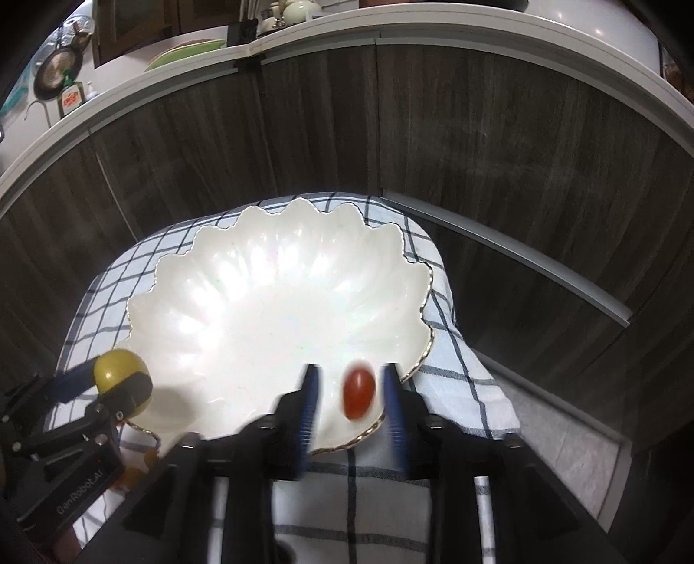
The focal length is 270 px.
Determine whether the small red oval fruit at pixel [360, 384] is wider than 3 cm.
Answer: no
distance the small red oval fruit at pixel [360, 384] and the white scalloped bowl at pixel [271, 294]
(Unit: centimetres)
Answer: 18.2
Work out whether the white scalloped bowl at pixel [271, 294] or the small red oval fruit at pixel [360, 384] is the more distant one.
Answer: white scalloped bowl
